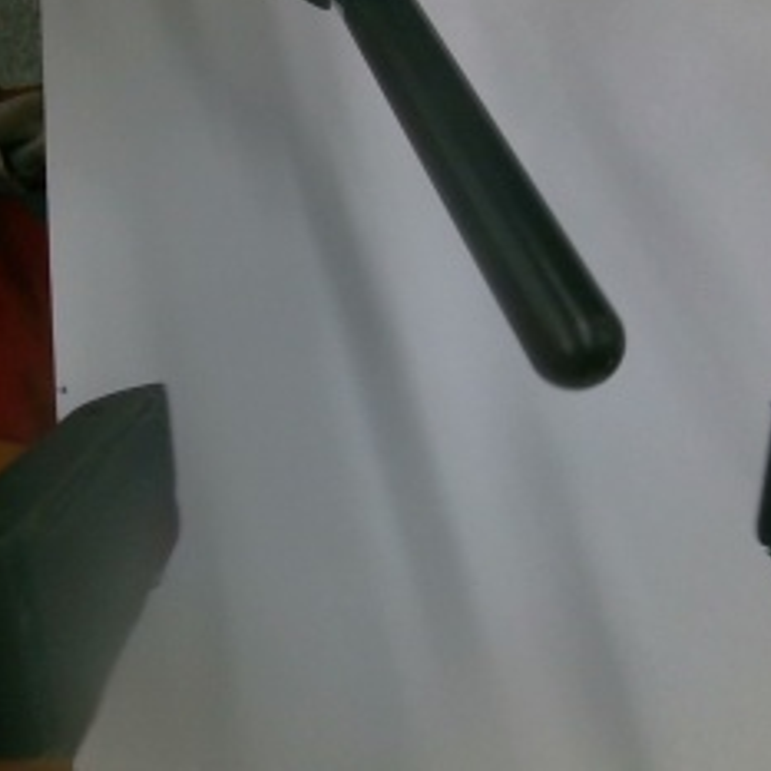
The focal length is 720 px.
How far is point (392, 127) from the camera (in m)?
0.208
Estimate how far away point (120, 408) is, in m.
0.087
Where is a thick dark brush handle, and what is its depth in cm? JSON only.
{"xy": [567, 325], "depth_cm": 8.2}
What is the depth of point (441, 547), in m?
0.176
